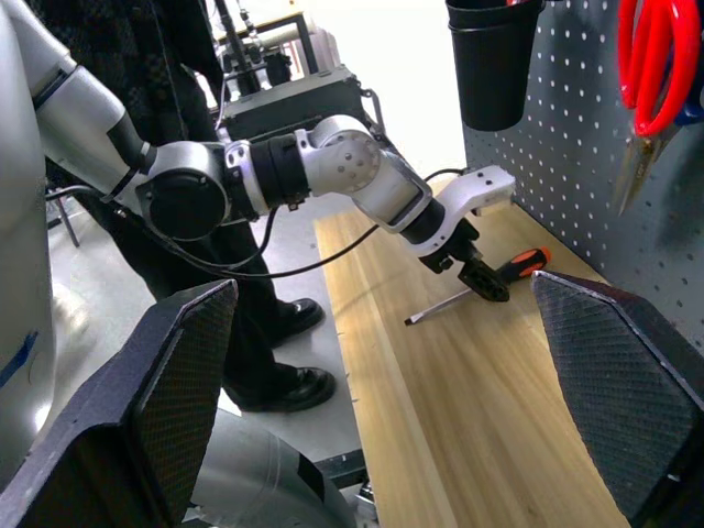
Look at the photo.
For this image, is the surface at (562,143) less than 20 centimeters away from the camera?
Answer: No
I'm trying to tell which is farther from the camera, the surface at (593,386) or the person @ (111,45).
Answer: The person @ (111,45)
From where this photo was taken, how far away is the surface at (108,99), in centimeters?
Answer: 32 centimeters
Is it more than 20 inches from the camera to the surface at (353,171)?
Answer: No
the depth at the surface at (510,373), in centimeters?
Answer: 40 centimeters
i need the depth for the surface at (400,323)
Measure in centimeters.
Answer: 49 centimeters
